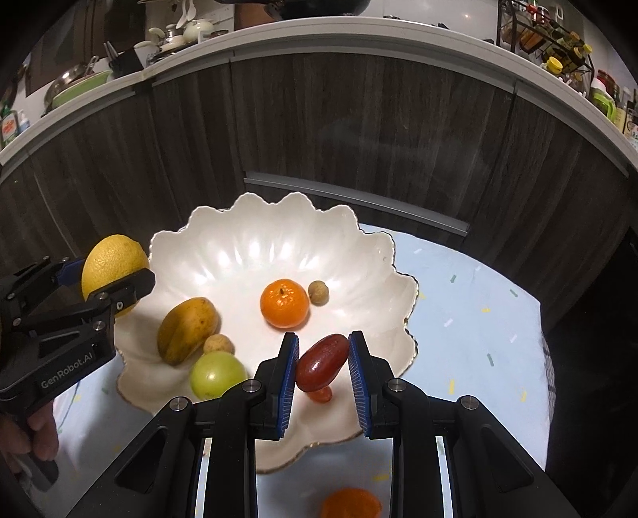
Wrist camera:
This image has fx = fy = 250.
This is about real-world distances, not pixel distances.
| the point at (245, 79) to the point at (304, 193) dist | 13 inches. |
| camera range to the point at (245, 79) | 16 inches. |
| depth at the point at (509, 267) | 19 inches. |
